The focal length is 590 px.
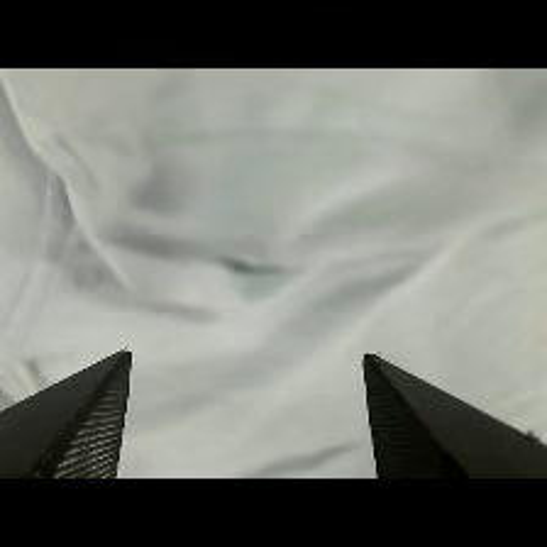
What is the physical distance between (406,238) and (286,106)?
0.272ft

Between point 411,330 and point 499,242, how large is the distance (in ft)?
0.187

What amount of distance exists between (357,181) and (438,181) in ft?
0.112

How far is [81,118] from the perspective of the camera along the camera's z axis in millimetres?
180

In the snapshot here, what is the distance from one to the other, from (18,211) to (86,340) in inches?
2.49

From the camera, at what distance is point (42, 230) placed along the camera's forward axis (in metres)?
0.202

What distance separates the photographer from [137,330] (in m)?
0.239

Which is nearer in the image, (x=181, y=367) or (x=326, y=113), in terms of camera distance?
(x=326, y=113)

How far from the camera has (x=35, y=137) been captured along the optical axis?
0.595ft

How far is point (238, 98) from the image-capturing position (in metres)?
0.184

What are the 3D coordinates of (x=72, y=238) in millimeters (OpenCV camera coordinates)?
(-64, -16, 206)

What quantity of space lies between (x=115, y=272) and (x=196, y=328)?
0.148 ft

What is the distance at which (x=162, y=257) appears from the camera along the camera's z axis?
218 mm

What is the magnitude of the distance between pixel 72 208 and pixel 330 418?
18.1 cm

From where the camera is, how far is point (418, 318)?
27.6 centimetres

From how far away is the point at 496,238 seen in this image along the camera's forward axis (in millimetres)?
254

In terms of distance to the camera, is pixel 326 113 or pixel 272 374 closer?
pixel 326 113

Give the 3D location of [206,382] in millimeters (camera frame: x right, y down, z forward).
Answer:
(-22, 46, 269)

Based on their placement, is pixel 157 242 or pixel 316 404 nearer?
pixel 157 242

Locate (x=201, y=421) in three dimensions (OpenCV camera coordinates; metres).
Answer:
(-0.026, 0.068, 0.286)

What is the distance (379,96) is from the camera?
0.196 m
